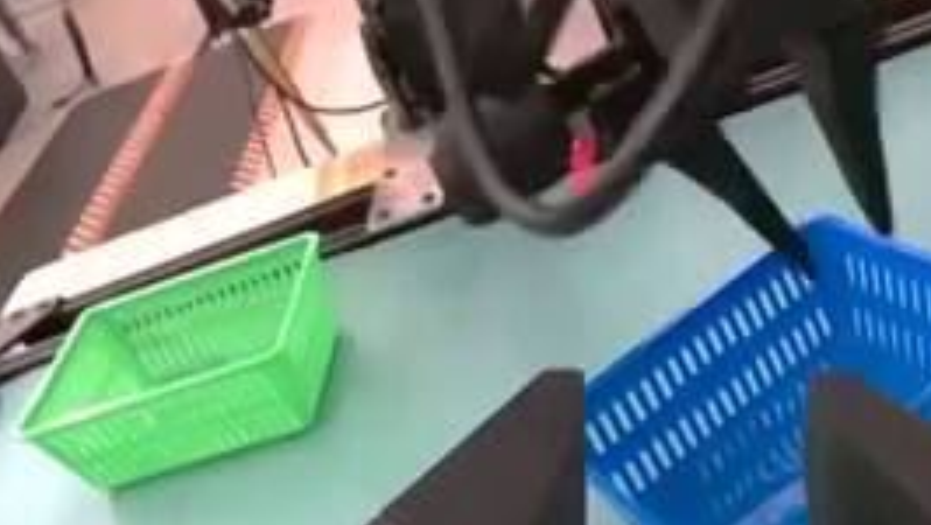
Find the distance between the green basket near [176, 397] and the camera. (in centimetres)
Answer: 56.1 centimetres
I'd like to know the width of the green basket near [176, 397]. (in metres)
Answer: 0.167 metres
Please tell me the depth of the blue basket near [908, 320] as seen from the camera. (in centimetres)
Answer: 42.2 centimetres
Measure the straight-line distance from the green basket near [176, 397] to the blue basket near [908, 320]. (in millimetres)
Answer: 356 millimetres
